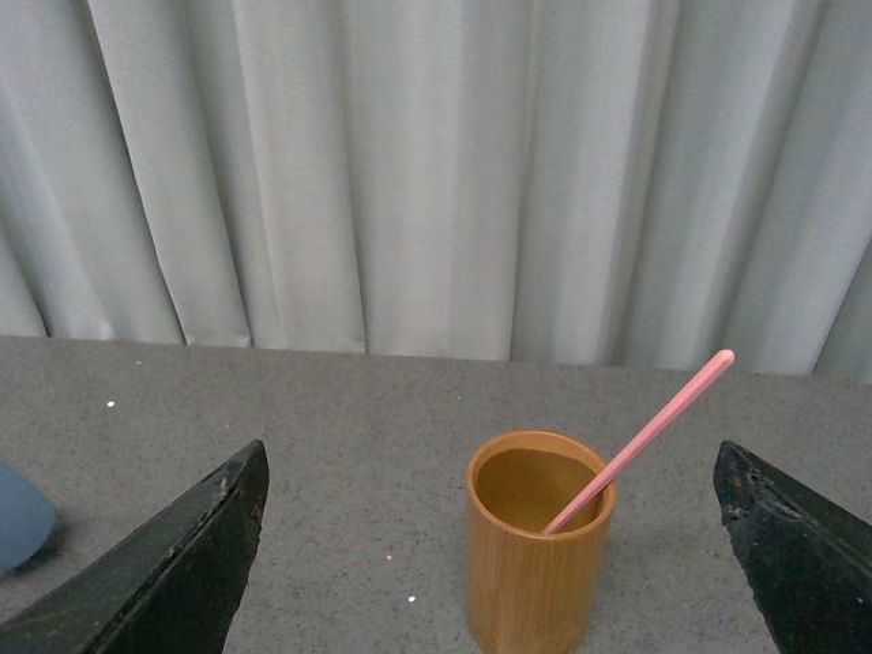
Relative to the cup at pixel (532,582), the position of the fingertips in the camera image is higher.
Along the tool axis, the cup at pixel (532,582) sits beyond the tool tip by 11.2 cm.
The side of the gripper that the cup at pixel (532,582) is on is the right.
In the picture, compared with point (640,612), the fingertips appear higher.
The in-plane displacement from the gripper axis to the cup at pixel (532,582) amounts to 4.4 cm right and 19.6 cm down.
